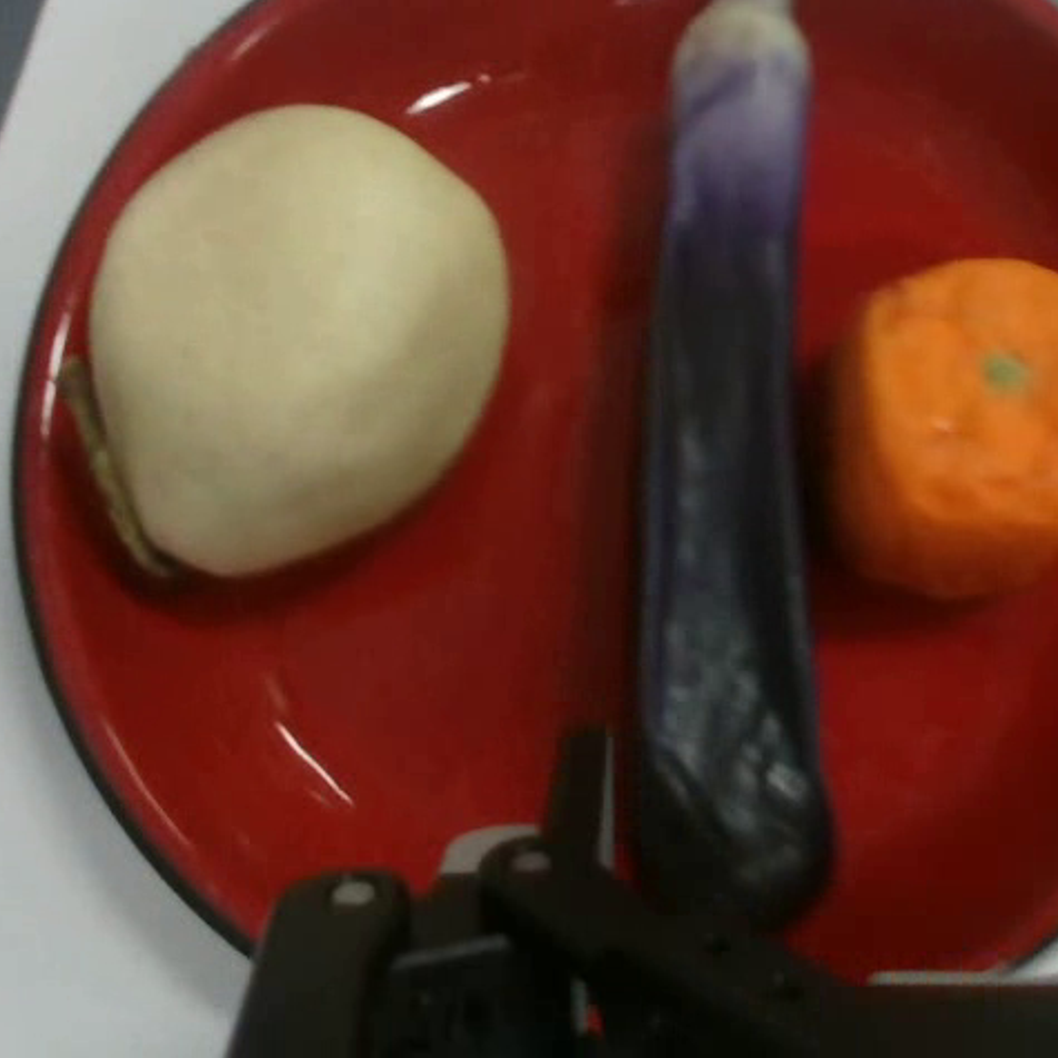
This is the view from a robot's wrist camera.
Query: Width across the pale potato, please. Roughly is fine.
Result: 87 millimetres
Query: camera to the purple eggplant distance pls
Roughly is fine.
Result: 250 millimetres
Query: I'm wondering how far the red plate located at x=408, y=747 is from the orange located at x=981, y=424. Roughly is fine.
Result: 134 millimetres
